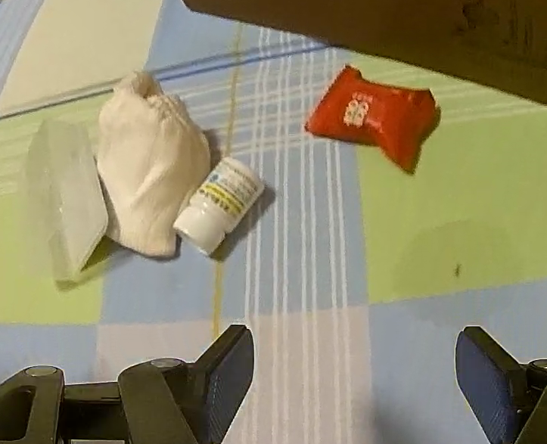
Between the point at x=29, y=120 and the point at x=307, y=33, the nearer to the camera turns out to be the point at x=307, y=33.
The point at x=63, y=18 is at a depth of 0.452 m.
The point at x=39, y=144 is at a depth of 0.380 m.
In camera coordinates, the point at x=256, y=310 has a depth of 0.274 m.
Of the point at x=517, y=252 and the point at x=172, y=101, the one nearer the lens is the point at x=517, y=252.
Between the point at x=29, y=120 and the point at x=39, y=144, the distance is 0.036 m.
